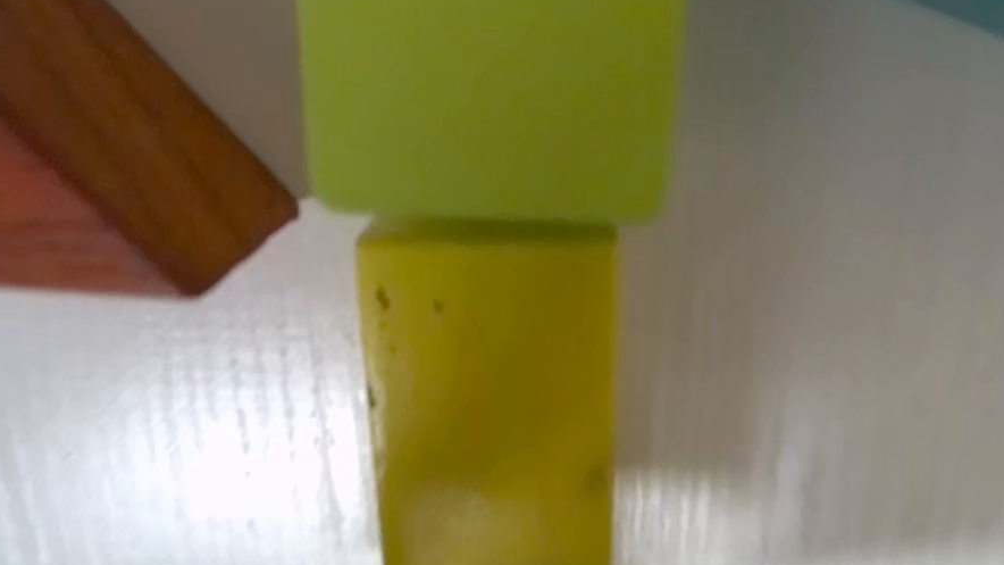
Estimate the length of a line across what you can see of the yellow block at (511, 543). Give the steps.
True size ≈ 2.7 cm
Opposite edges: (383, 543), (610, 543)
Apparent size = 610 - 383 = 227 px
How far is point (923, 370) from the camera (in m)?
0.107
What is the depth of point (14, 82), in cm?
7.3
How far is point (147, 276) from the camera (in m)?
0.072
